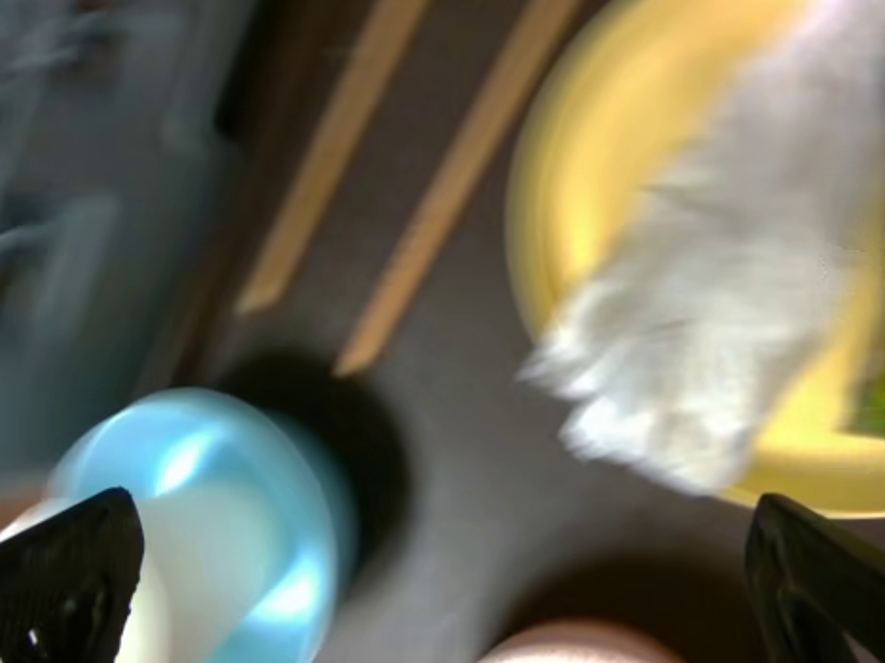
With x growing to the right, is centre_x minus the yellow plate at pixel (641, 78)'s x less than zero? yes
Is the part of the yellow plate at pixel (641, 78) lost if only the left half of the frame is kept? yes
